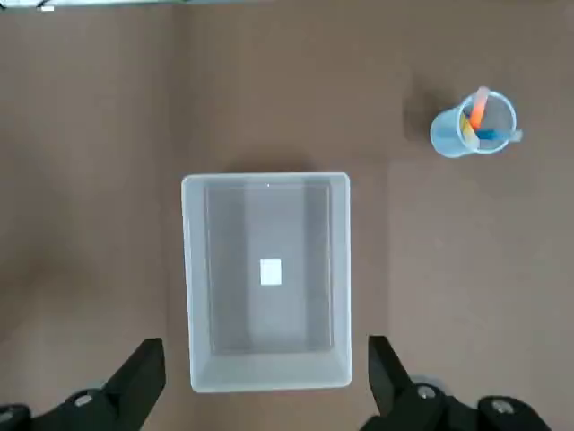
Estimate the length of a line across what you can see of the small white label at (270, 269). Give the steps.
Physical span ≈ 4.5 cm
Endpoints: (270, 259), (270, 285)
Apparent span = 285 − 259 = 26 px
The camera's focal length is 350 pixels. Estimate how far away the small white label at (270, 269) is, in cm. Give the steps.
Depth = focal length × physical span ÷ apparent span = 350 × 4.5 ÷ 26 = 60.6 cm
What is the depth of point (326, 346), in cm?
61.0
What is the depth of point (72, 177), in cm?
58.1
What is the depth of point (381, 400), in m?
0.118
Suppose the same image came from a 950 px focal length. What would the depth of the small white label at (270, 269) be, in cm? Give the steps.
Depth = focal length × physical span ÷ apparent span = 950 × 4.5 ÷ 26 = 164.4 cm
